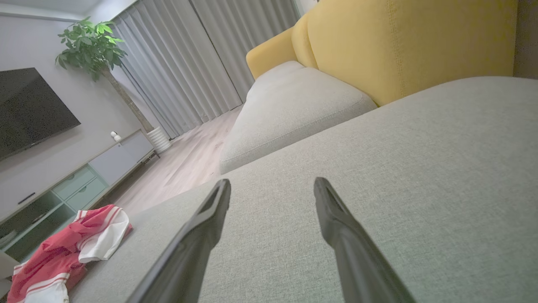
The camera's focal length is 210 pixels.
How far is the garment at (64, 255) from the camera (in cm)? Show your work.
Real span ≈ 10.2 cm
Edge pixels: (48, 237), (83, 276)
Span in the image = √((83 - 48)² + (276 - 237)²) = 52 px
Distance from the camera = focal length · real span / span in the image = 210 · 10.2 / 52 = 41.2 cm
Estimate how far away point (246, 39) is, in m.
3.36
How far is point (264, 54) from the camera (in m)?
2.65
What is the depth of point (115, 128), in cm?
299.8
